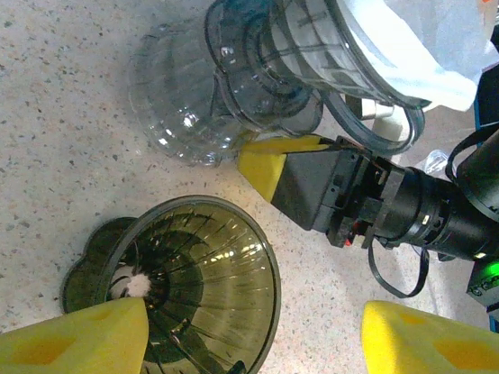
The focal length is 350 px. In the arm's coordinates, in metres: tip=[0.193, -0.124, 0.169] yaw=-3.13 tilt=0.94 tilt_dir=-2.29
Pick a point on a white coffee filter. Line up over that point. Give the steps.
White coffee filter: pixel (411, 37)
Where the gripper would land: (83, 279)
Offset right in the image ≈ 0.049 m
Offset up in the image ≈ 0.089 m
Image right, in the arm's axes = (cos(yaw), sin(yaw)) = (cos(-3.13), sin(-3.13)) = (-1.000, -0.012)
Image up, in the arm's axes = (-sin(yaw), cos(yaw)) = (0.012, -1.000)
Move = offset right × image right + offset up × image up = 0.049 × (-1.000, -0.012) + 0.089 × (0.012, -1.000) = (-0.048, -0.090) m
Target = tip + move = (0.193, -0.124) + (-0.048, -0.090) = (0.145, -0.214) m
Length of the move = √((-0.048)² + (-0.090)²) = 0.102 m
Lined up already (within 0.02 m)? 0.102 ≥ 0.02, so no
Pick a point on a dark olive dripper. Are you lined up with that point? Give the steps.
Dark olive dripper: pixel (204, 297)
Where the gripper would land: (83, 279)
Offset right in the image ≈ 0.065 m
Offset up in the image ≈ -0.013 m
Image right, in the arm's axes = (cos(yaw), sin(yaw)) = (cos(-3.13), sin(-3.13)) = (-1.000, -0.012)
Image up, in the arm's axes = (-sin(yaw), cos(yaw)) = (0.012, -1.000)
Move = offset right × image right + offset up × image up = 0.065 × (-1.000, -0.012) + (-0.013) × (0.012, -1.000) = (-0.065, 0.012) m
Target = tip + move = (0.193, -0.124) + (-0.065, 0.012) = (0.128, -0.112) m
Length of the move = √((-0.065)² + 0.012²) = 0.066 m
Lined up (within 0.02 m)? 0.066 ≥ 0.02, so no
